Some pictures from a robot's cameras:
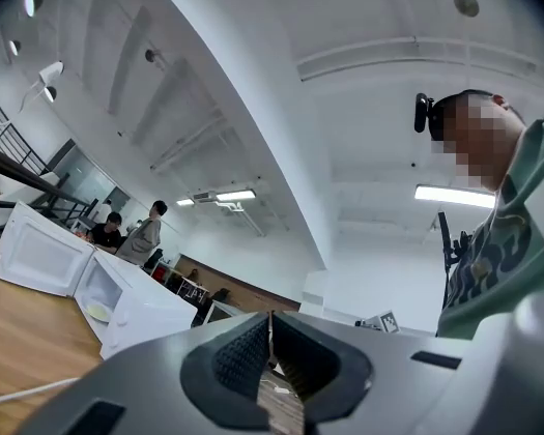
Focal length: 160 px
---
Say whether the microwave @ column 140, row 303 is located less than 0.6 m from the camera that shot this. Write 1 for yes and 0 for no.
1
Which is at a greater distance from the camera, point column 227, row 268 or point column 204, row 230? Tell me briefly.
Point column 204, row 230 is further away.
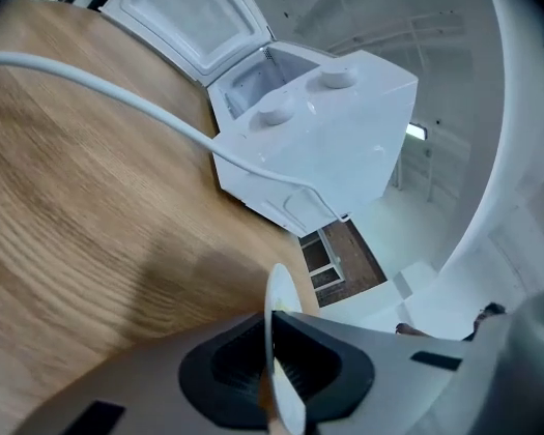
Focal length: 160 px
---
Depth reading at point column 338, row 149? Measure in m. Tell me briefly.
0.16 m from the camera.
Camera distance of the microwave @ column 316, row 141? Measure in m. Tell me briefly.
Estimated at 0.15 m.
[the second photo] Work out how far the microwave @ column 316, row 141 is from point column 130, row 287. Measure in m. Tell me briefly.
Straight line: 0.18 m.
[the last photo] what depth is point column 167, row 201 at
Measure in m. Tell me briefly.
Maybe 0.11 m.
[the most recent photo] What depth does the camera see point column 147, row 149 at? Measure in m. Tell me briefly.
Depth: 0.11 m.
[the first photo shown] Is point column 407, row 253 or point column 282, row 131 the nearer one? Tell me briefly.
point column 282, row 131
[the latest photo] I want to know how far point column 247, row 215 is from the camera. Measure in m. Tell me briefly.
The depth is 0.23 m.
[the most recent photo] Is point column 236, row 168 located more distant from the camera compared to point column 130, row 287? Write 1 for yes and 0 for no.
1
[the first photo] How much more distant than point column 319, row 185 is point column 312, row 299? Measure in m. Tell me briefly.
Roughly 0.44 m farther from the camera.
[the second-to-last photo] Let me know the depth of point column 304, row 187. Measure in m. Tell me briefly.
Point column 304, row 187 sits about 1.77 m away.
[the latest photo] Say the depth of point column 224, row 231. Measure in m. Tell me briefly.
It's about 0.16 m away.
